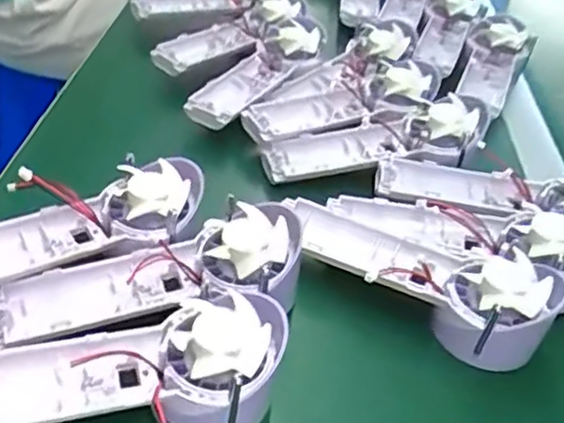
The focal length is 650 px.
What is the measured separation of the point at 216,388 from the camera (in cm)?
30.5

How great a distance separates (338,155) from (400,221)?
0.276 ft

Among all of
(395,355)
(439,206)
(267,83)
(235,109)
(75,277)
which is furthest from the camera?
(267,83)

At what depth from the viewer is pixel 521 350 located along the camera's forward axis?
37.1cm

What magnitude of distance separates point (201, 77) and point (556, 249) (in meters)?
0.317

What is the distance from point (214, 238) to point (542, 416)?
0.681 feet

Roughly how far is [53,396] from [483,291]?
9.39 inches

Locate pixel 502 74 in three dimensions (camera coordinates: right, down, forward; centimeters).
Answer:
(21.7, -13.6, 65.4)

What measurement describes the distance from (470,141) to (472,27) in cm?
27.1

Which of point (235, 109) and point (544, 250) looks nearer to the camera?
point (544, 250)

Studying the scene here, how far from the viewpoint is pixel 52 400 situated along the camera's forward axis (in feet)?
1.009

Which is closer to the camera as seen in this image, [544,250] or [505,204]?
[544,250]

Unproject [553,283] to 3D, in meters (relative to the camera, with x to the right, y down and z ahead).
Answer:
(0.153, 0.041, 0.377)

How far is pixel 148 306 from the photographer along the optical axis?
0.349 m

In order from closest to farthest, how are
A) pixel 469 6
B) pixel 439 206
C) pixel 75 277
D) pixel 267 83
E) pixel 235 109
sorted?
pixel 75 277, pixel 439 206, pixel 235 109, pixel 267 83, pixel 469 6

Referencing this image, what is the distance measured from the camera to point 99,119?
0.615 m

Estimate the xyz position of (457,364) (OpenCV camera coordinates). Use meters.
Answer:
(0.102, 0.089, 0.385)

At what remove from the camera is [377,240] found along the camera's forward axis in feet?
1.364

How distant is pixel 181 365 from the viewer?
0.320 m

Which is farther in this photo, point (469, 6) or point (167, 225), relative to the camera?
point (469, 6)

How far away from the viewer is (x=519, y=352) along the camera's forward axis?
37.2cm

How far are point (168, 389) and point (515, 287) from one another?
0.198 metres

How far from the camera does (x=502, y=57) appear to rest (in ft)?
2.165
